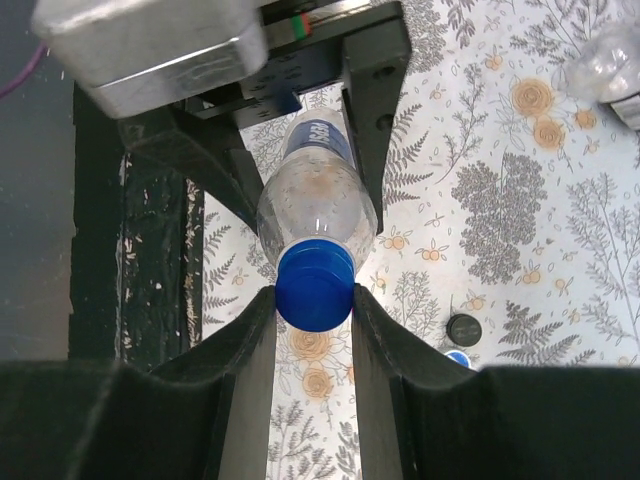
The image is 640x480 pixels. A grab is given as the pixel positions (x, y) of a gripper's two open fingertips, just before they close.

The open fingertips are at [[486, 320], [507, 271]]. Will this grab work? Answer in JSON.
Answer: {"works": false, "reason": "misses"}

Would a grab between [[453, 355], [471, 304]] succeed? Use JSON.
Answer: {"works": true}

